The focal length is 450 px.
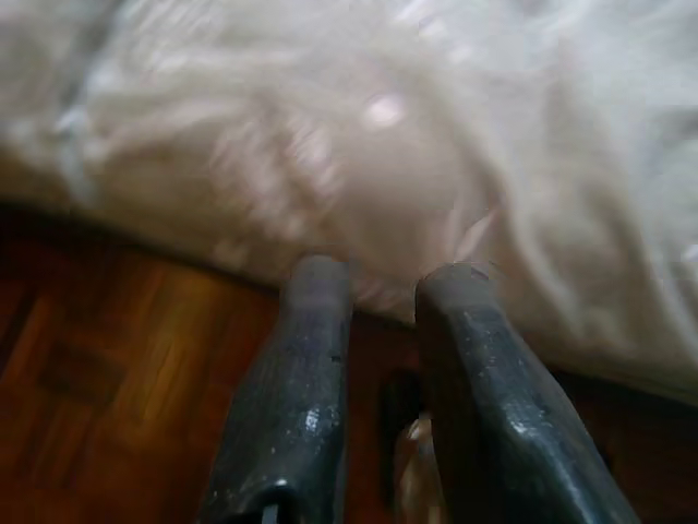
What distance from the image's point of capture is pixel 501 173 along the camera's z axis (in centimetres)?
28.5

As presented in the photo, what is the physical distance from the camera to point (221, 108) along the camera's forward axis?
0.296 meters

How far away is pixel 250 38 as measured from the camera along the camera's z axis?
301 mm

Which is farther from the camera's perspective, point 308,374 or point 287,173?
point 287,173

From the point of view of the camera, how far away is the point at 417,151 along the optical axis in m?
0.288

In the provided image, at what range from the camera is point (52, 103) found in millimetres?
301

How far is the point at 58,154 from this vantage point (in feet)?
1.004

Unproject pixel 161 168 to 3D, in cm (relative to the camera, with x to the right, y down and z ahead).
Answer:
(-12.9, -6.7, 30.3)

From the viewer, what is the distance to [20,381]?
798 millimetres

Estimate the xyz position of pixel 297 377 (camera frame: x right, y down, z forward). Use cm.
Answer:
(-0.7, 1.5, 6.0)

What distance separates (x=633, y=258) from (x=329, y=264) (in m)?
0.261

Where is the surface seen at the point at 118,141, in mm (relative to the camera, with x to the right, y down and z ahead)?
(-159, -86, 302)

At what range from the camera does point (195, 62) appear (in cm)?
30.0

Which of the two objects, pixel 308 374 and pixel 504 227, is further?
pixel 504 227

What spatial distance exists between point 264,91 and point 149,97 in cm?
8.0

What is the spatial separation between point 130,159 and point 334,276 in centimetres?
27.2

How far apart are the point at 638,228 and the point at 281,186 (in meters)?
0.233

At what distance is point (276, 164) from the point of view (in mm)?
295

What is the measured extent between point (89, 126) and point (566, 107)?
0.326 metres

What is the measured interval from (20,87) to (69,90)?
31 mm
